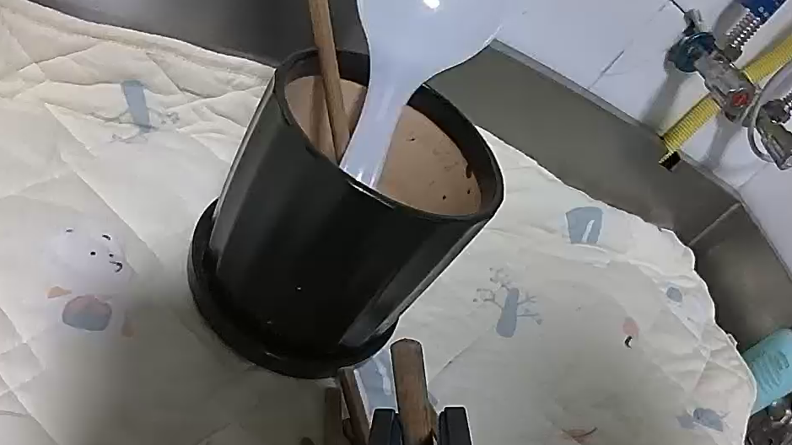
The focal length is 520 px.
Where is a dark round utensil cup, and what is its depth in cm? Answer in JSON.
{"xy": [307, 262], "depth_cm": 18.5}
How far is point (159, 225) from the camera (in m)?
0.235
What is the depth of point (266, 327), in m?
0.214
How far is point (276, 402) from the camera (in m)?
0.220
